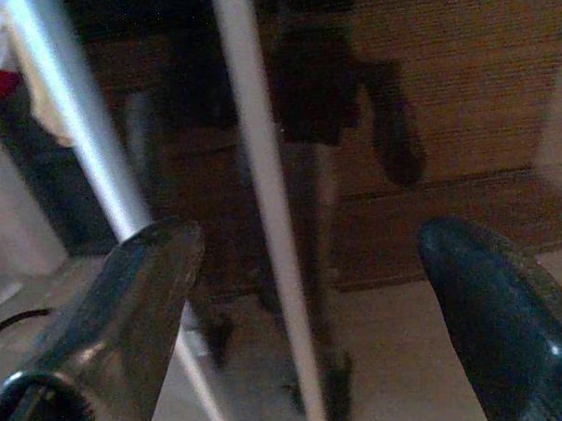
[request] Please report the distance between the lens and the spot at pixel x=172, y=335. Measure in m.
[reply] 0.08 meters
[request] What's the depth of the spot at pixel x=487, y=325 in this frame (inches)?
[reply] 3 inches
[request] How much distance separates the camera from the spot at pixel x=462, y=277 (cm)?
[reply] 8 centimeters
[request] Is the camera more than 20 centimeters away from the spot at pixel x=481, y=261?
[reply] No
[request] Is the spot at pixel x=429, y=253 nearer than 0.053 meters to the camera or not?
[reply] No
